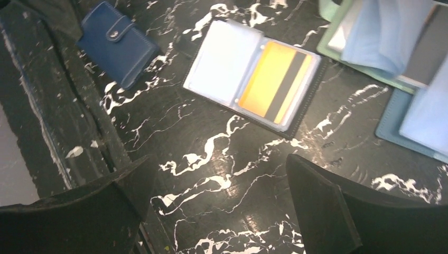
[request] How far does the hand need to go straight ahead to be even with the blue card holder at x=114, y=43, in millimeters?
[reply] The blue card holder at x=114, y=43 is 197 millimeters ahead.
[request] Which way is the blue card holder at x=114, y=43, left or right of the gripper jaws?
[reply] Left, as far as I can tell.
